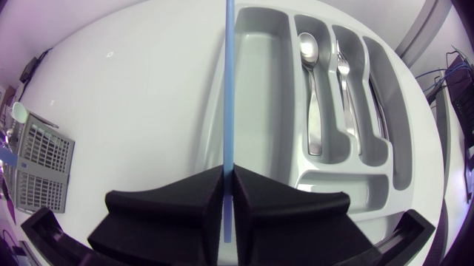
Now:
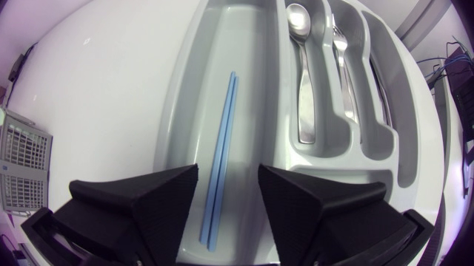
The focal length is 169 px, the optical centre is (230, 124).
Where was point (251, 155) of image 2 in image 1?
[270, 165]
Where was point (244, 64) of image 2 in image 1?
[262, 88]
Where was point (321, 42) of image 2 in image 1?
[327, 69]
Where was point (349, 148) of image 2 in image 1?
[349, 157]
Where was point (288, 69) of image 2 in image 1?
[301, 95]
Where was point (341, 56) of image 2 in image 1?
[343, 80]
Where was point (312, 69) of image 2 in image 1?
[319, 92]
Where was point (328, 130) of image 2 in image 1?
[332, 143]
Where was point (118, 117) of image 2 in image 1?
[149, 130]
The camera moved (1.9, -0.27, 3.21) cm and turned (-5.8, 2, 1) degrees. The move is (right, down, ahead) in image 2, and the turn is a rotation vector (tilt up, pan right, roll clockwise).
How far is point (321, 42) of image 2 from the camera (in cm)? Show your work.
In image 1: (327, 69)
Lens distortion: too large to triangulate
Depth: about 16.3 cm
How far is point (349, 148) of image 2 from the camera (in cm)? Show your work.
In image 1: (349, 157)
Lens distortion: too large to triangulate
Depth: about 10.6 cm
